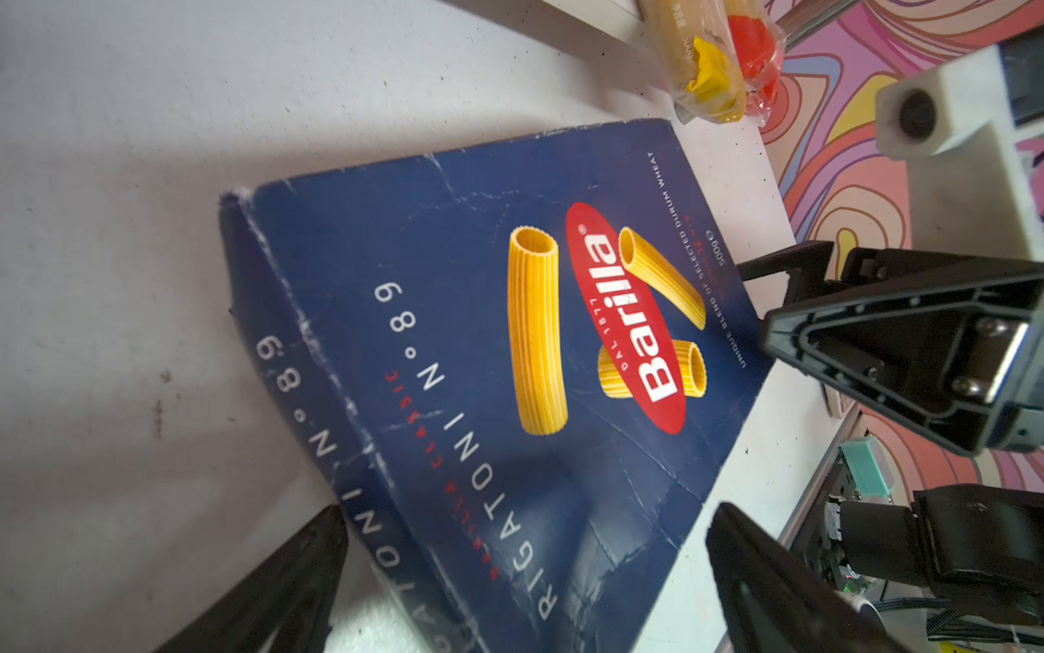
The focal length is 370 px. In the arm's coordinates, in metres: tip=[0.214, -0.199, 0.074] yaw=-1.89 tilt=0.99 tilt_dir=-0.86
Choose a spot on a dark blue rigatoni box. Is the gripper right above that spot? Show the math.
Dark blue rigatoni box: at (520, 468)
Where the gripper would land: (522, 530)
Gap right in the image ≈ -0.001 m
Gap up in the image ≈ 0.015 m
Image right, in the arm's axes = (cos(yaw), sin(yaw)) = (cos(-1.89), sin(-1.89)) = (-0.314, -0.949)
Image up, in the arm's axes = (-sin(yaw), cos(yaw)) = (0.949, -0.314)
Move = gap right · image right + gap up · image up = -0.001 · (-0.314, -0.949) + 0.015 · (0.949, -0.314) = (0.015, -0.004) m
Goal = tip + move = (0.214, -0.199) + (0.015, -0.004) = (0.229, -0.203) m
Distance to move = √(0.015² + (-0.004)²) = 0.016 m
Lined up (within 0.02 m)? 0.016 < 0.02, so yes
